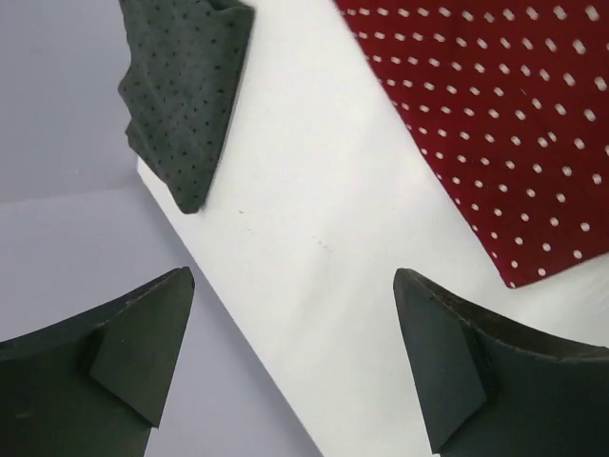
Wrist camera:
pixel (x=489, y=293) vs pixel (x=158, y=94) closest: pixel (x=489, y=293)
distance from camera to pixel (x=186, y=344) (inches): 18.5
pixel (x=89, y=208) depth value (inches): 23.0
